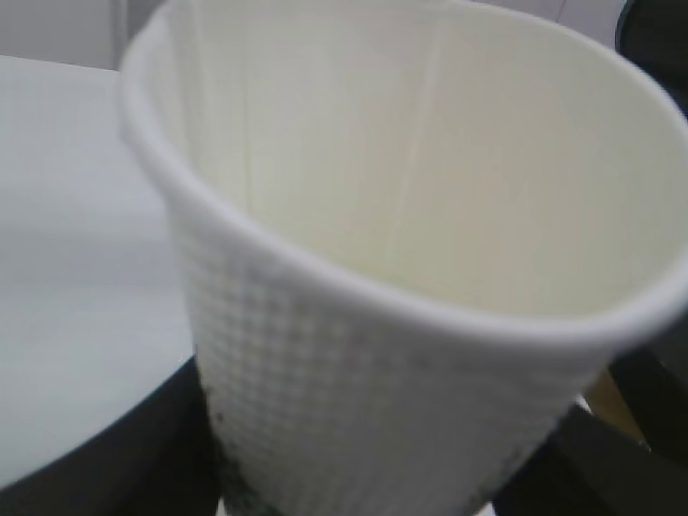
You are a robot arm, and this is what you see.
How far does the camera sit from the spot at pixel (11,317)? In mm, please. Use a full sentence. Along the camera's viewing axis, the spot at pixel (11,317) is 237 mm out.
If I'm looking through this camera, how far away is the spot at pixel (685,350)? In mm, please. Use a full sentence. The distance between the lens and the spot at pixel (685,350) is 236 mm.
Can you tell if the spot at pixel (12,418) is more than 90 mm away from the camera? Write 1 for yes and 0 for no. 1
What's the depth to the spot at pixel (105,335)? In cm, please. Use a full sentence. The range from the camera to the spot at pixel (105,335) is 24.3 cm.
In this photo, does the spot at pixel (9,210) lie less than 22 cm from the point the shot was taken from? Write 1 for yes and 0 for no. 0
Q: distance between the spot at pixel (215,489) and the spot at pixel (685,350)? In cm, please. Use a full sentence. The distance from the spot at pixel (215,489) to the spot at pixel (685,350) is 22.6 cm.
